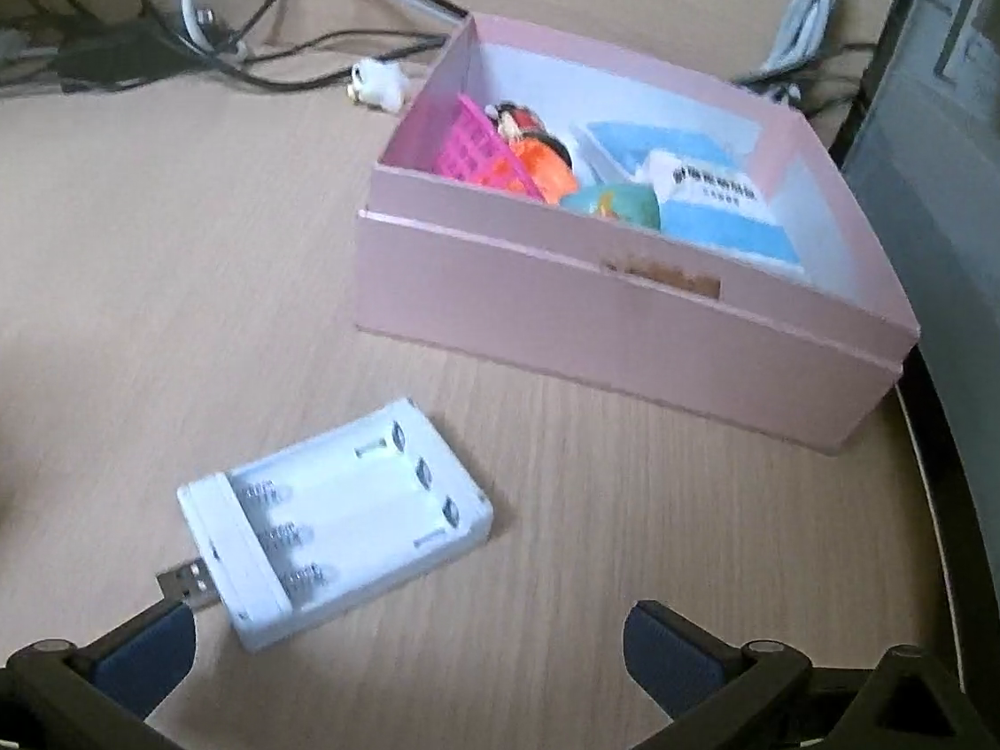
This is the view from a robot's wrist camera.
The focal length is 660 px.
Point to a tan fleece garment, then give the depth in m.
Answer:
I don't see a tan fleece garment.
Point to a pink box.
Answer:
(621,320)
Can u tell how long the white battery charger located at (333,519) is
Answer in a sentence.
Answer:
From one end to the other, the white battery charger located at (333,519) is roughly 0.090 m.
